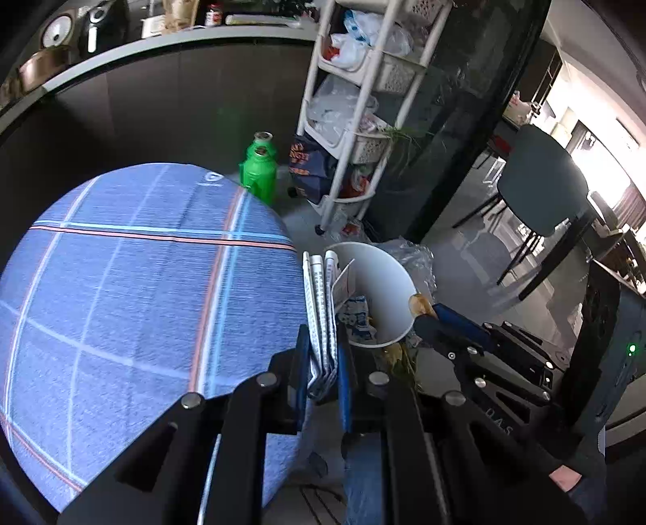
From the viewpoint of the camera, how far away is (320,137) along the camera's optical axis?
84.0cm

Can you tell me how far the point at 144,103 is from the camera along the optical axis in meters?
0.617

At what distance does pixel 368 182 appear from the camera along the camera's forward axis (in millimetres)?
1010

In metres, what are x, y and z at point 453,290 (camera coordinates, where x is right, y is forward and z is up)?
(0.658, 1.134, -0.115)

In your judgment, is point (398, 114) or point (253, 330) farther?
point (398, 114)

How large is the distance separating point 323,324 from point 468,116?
76.7cm

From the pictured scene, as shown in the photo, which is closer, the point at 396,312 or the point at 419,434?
the point at 419,434

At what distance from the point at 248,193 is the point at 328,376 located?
0.295 meters

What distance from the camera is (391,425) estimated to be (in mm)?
57

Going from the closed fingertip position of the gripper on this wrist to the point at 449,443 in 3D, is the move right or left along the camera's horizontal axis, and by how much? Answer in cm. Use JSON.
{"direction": "right", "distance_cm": 3.5}

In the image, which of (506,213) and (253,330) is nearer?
(253,330)

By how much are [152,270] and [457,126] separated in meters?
0.820

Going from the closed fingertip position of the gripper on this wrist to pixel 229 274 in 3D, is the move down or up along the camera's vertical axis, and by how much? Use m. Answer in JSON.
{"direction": "up", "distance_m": 0.028}

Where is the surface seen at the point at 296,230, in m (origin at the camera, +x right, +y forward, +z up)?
(-0.117, 1.074, 0.164)

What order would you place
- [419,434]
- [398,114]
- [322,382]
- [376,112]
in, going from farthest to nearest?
1. [376,112]
2. [398,114]
3. [322,382]
4. [419,434]

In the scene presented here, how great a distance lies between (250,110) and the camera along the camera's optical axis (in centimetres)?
91.5

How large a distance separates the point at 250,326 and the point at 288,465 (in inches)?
5.39

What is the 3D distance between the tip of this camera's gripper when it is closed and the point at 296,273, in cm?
15.0

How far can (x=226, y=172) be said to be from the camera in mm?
1131

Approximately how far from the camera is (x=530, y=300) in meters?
1.262

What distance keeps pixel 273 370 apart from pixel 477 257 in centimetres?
161.5

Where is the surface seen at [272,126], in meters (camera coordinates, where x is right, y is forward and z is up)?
(-0.245, 1.039, 0.681)

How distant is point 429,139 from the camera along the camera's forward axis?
2.268 feet

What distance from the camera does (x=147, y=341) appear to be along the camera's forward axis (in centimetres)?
19.2

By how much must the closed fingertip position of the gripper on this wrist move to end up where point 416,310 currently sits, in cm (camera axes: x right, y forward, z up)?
(6.9, 4.2, 0.3)

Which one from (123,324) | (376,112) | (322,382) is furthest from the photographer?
(376,112)

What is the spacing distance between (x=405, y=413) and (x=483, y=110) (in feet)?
2.558
